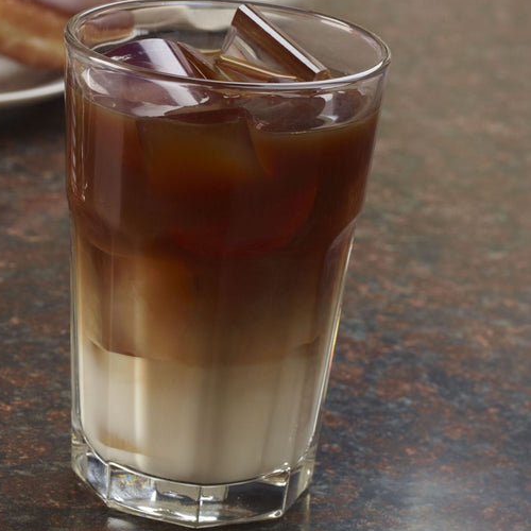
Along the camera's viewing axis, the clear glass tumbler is 43.4 cm out.
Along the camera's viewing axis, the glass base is 45.6 cm out.
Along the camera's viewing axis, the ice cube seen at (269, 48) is 45.0 cm out.
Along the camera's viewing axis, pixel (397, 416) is 51.8 cm out.
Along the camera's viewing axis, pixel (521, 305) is 59.2 cm out.
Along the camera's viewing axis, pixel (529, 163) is 73.4 cm out.
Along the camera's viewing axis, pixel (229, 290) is 44.0 cm out.
